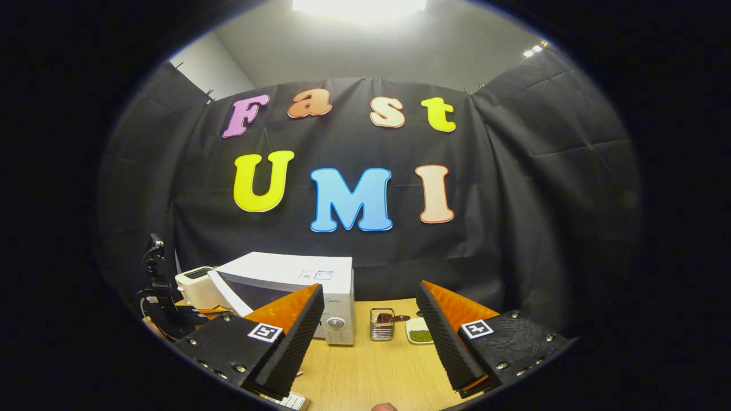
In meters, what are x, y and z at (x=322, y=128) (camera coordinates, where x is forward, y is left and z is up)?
(0.776, 0.214, 0.437)

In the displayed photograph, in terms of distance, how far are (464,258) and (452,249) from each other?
92 millimetres

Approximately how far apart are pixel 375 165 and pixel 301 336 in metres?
0.777

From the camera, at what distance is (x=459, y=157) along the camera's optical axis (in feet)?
2.737

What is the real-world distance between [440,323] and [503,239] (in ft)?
3.016

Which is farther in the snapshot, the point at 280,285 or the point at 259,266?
the point at 259,266

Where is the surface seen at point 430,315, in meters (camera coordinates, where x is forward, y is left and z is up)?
(0.109, -0.046, -0.089)

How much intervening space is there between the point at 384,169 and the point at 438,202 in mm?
302

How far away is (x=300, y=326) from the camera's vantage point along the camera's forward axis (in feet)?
0.273

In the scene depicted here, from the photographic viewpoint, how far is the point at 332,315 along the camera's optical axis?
372 millimetres

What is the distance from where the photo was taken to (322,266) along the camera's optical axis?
560mm

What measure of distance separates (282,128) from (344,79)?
1.683 feet

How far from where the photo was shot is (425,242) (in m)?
0.777

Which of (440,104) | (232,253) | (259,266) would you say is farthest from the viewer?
(440,104)

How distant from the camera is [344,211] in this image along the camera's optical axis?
0.755 metres

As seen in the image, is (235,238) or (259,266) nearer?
(259,266)

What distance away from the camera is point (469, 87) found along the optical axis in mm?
888

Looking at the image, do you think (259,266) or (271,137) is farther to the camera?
(271,137)

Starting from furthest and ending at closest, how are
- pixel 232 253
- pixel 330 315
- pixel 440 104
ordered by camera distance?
pixel 440 104
pixel 232 253
pixel 330 315

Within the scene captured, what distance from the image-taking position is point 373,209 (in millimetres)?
770

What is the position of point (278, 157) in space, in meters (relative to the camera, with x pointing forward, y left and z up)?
(0.739, 0.408, 0.273)

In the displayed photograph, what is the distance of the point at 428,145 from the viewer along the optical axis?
82.8cm

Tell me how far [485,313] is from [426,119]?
1019mm
